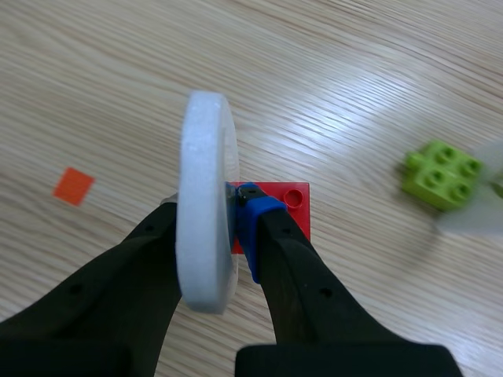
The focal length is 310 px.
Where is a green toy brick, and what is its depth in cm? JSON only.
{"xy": [442, 173], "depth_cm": 18.0}
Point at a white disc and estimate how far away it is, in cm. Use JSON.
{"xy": [207, 269], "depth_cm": 7.6}
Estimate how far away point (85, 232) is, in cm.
19.0
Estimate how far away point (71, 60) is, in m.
0.205
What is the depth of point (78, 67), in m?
0.204
